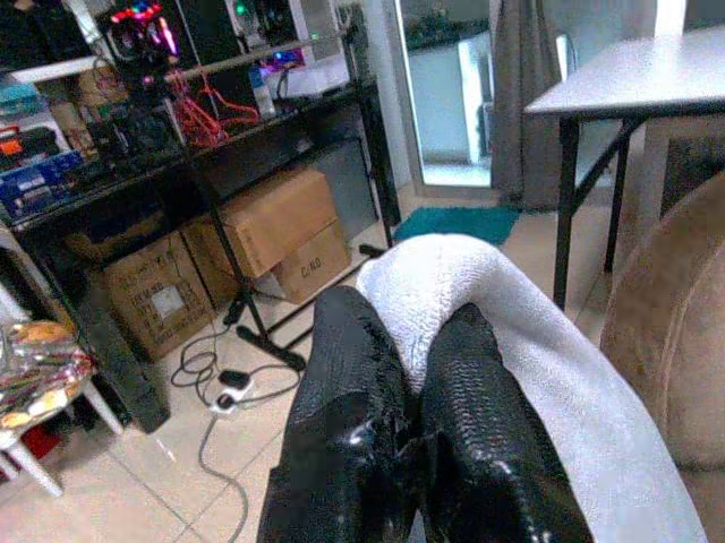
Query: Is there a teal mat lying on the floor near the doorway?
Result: Yes, there is.
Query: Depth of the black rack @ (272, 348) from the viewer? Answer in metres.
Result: 1.46
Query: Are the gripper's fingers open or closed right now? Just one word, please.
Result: Closed
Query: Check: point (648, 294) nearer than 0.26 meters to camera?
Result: no
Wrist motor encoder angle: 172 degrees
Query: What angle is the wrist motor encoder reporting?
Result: The wrist motor encoder reports 172 degrees.
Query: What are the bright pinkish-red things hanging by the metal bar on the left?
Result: They look like clothes hangers.
